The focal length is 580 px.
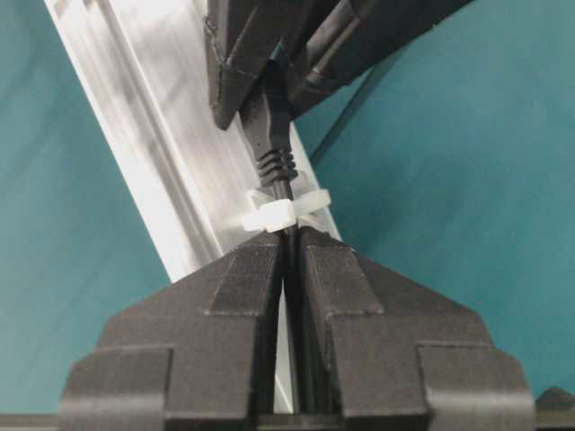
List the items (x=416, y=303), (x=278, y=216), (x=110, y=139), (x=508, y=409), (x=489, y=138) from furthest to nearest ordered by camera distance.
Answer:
(x=489, y=138) > (x=110, y=139) > (x=278, y=216) > (x=416, y=303) > (x=508, y=409)

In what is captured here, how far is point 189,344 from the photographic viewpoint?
0.077 meters

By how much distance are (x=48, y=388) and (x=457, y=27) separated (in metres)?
0.215

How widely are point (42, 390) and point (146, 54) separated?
0.128m

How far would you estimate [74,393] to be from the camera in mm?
69

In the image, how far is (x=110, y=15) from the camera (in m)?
0.202

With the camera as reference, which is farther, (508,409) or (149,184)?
(149,184)

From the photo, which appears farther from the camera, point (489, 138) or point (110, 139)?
point (489, 138)

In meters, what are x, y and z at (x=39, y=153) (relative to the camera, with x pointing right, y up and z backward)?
(-0.090, 0.026, -0.214)

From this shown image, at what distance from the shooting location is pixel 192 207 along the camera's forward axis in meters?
0.210

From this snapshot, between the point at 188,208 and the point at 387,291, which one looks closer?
the point at 387,291

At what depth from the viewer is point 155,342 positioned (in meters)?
0.077

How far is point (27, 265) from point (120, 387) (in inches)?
6.38

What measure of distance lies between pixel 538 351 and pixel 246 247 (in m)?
0.180

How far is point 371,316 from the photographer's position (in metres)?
0.084

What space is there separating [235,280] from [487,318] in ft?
0.578

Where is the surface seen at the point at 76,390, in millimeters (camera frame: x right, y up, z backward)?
(-25, -20, -69)

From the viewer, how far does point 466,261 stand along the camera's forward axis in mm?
247

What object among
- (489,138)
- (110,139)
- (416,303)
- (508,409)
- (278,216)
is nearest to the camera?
(508,409)

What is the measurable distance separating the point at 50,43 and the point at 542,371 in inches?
9.55

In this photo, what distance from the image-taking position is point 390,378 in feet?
0.238

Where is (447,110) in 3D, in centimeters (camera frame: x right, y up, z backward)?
(6.8, 4.7, -24.3)

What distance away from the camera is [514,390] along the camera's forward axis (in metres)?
0.070
